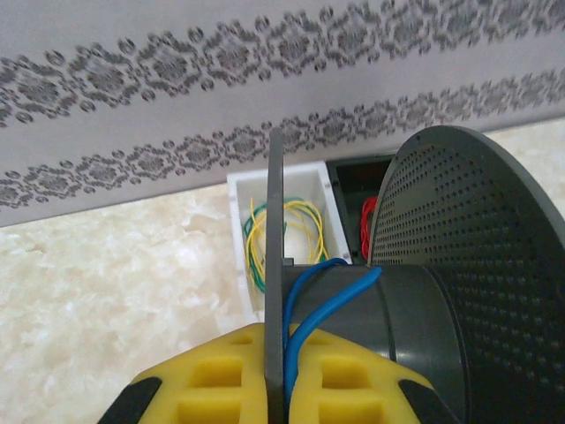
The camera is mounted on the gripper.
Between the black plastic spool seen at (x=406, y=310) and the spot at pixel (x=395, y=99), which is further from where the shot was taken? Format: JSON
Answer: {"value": "spot at pixel (x=395, y=99)"}
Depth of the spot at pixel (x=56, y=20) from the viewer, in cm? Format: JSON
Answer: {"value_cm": 26.5}
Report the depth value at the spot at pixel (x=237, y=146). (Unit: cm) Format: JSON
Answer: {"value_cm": 44.7}
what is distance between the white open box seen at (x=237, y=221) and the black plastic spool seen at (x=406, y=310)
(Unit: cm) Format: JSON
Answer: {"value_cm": 27.7}
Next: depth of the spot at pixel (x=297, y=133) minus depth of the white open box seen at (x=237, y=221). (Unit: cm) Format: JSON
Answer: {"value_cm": 6.2}
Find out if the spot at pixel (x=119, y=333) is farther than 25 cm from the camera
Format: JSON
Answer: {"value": true}
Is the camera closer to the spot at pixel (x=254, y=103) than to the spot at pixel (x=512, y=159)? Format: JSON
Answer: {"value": false}
